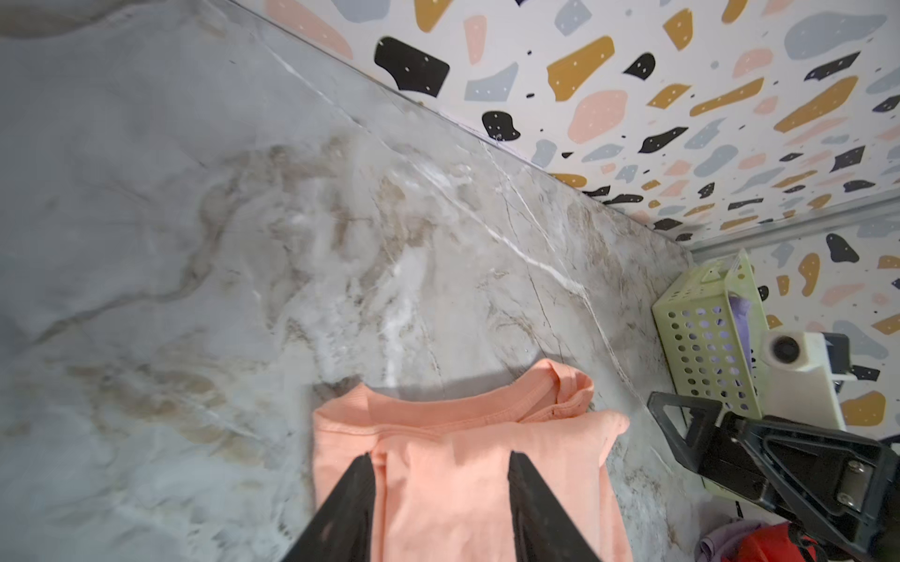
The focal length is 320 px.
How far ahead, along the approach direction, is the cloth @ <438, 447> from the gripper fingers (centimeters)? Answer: 5
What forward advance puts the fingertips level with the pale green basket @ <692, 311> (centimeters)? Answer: 28
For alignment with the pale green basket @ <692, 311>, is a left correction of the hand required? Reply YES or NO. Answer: NO.
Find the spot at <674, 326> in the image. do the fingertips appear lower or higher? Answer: Lower.
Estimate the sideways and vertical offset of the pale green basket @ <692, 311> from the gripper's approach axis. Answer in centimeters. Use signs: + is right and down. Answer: (32, 11)
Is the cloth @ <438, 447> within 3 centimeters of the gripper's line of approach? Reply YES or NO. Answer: NO.
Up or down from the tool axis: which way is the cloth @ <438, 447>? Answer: down
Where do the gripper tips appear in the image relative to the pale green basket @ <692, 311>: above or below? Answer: Below.
